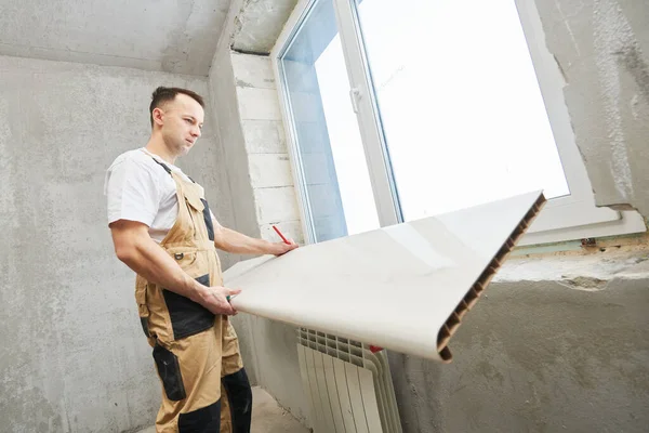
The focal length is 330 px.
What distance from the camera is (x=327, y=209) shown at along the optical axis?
2.06 metres

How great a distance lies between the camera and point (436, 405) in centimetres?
104

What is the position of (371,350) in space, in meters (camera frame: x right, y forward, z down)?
(0.15, 1.08, 0.44)

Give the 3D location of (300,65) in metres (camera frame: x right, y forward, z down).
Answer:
(-0.17, 2.24, -1.03)

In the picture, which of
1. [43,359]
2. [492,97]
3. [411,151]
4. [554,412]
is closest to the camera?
[554,412]

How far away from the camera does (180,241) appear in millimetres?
1181

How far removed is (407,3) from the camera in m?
1.28

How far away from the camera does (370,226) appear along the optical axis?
65.5 inches

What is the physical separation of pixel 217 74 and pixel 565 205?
2.50 metres

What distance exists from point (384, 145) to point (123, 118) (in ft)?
6.83

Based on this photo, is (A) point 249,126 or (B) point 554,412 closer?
(B) point 554,412

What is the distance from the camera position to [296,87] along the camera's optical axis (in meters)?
2.26

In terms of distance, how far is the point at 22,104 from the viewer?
2221 mm

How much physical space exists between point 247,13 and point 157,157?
1226 millimetres

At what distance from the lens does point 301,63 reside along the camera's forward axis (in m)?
2.23

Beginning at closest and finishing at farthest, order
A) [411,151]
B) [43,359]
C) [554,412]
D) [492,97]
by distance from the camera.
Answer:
[554,412] < [492,97] < [411,151] < [43,359]

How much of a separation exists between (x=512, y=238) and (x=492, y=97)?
693mm

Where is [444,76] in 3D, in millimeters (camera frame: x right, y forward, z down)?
(417, 1146, -489)

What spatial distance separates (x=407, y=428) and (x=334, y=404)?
27 cm

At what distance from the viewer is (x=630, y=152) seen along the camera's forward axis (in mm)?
593

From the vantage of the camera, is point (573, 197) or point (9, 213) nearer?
point (573, 197)

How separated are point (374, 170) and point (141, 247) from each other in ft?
3.17
